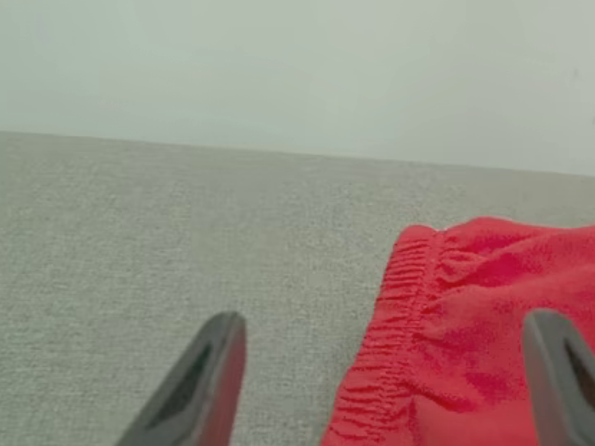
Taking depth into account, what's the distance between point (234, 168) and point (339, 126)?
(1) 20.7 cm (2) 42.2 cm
(1)
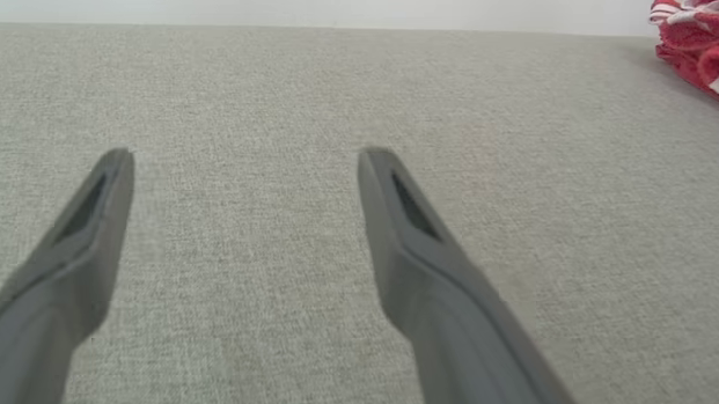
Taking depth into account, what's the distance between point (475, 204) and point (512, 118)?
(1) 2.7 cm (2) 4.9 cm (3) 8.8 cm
(3)
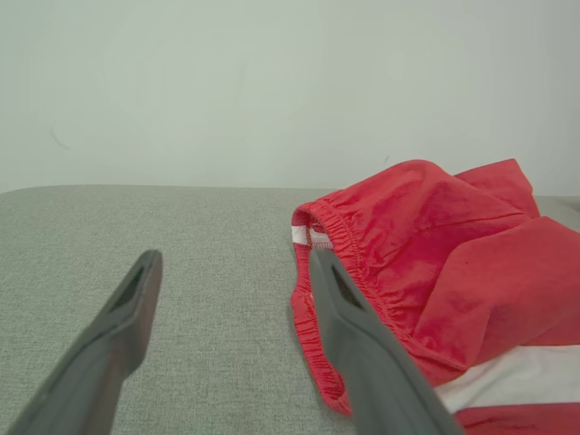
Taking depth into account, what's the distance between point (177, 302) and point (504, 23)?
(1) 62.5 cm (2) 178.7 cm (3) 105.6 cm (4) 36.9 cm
(1)
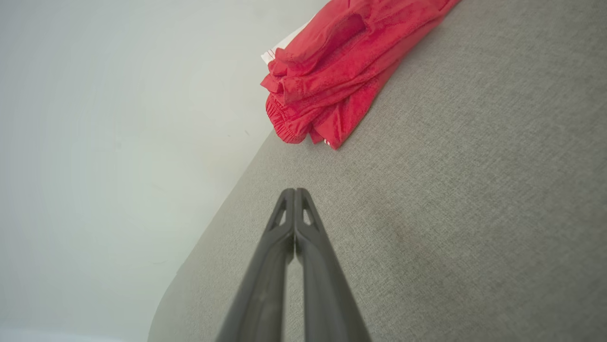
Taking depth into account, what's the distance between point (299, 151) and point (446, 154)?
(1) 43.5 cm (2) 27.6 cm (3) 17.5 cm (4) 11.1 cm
(3)
